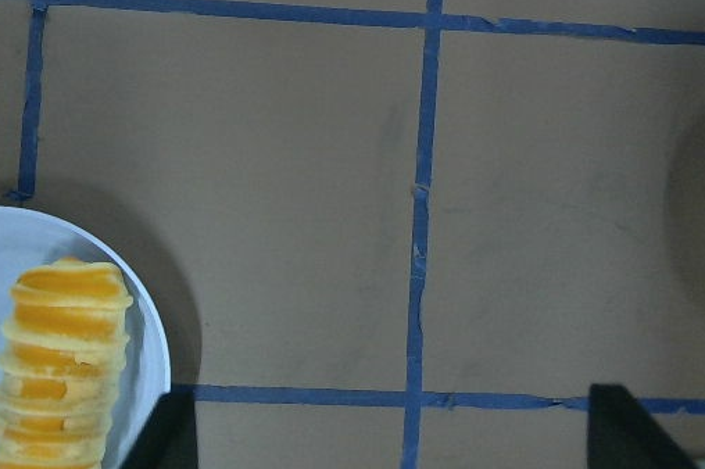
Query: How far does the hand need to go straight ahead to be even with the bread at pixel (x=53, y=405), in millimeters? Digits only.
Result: 171
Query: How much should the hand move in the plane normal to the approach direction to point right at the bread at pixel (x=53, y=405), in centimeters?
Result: left by 16.6; down by 8.5
